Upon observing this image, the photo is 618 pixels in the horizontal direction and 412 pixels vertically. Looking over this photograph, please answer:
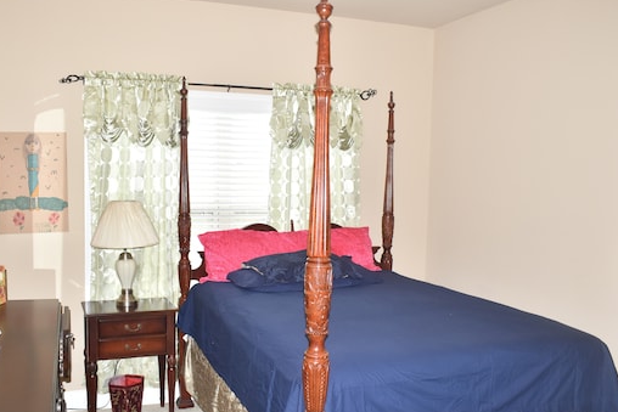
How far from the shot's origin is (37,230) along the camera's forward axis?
141 inches

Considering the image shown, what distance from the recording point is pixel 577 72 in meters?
3.44

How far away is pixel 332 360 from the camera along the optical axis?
215 cm

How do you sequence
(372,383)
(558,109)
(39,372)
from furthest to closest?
(558,109), (372,383), (39,372)

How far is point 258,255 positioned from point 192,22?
5.29 ft

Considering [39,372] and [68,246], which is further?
[68,246]

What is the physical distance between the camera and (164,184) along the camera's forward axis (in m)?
3.76

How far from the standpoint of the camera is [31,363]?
1.72 meters

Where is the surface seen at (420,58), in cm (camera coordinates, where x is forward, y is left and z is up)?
(463, -85, 113)

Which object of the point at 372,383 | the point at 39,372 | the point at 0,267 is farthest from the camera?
the point at 0,267

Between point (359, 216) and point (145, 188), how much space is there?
5.29ft

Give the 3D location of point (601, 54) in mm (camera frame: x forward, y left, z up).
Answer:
(3294, -1569, 816)

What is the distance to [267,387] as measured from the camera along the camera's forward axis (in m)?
2.24

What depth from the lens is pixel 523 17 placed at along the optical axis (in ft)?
12.5

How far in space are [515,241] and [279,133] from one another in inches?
66.6

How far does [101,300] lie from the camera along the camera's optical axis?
360 cm

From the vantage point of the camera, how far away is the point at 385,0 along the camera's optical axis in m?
3.90

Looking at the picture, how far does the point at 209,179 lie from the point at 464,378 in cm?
233

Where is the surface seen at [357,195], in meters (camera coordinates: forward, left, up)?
(4.28, -0.34, 0.08)

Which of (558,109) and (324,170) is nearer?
(324,170)

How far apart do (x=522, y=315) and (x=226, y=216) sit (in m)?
2.04

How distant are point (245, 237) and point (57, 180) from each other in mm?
1222
